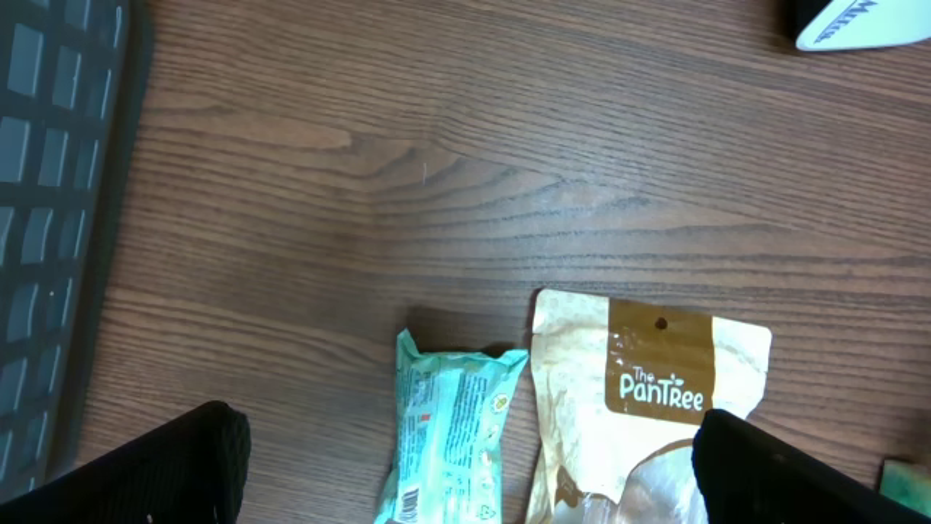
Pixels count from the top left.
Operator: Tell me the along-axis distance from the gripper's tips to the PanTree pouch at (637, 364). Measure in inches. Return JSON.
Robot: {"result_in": 5.9}
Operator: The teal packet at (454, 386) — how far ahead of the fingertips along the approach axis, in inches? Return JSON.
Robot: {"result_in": 5.5}
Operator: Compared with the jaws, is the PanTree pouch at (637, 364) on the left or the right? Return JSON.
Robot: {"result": "right"}
